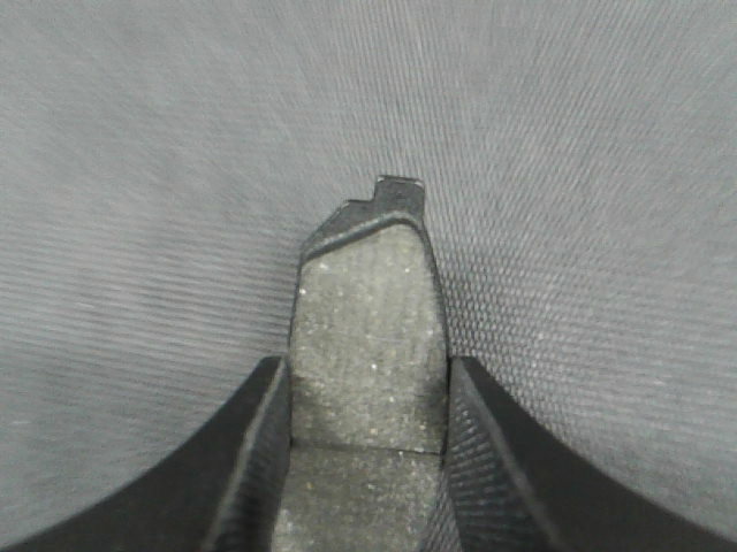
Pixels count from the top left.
Is the distance from the camera to the spot at pixel (258, 296) greater than the distance to the spot at pixel (380, 222)? Yes or no? yes
So how far away from us is the spot at pixel (54, 107) in this picture? Tell me briefly. About 17.1 centimetres from the camera.
Measure the spot at pixel (46, 146) to the spot at pixel (225, 315), straight line. Tell me briefly. approx 7.6 centimetres
What's the distance from my viewpoint to the spot at pixel (46, 146)? Answer in a sentence. That's 17.1 centimetres.
I'm wondering how far the spot at pixel (456, 423) is from the spot at pixel (380, 222). Tell me briefly. Estimated: 4.2 centimetres.
Which has the lower depth value, the spot at pixel (456, 423) or the spot at pixel (225, 315)? Answer in a sentence. The spot at pixel (456, 423) sits closer.
Report the depth value at the spot at pixel (365, 324). Tell me briefly. Approximately 11.5 centimetres.
Please compute the straight-line distance between the spot at pixel (365, 324) and the spot at pixel (54, 107). Tell me briefly. Around 12.3 centimetres.
